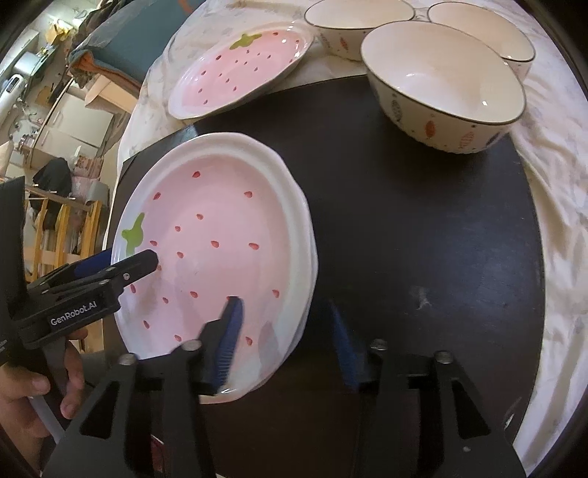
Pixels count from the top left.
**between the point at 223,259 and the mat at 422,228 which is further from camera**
the point at 223,259

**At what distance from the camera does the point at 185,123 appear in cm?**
23.6 cm

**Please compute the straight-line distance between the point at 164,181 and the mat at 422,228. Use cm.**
20.2 cm

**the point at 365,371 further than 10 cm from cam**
no

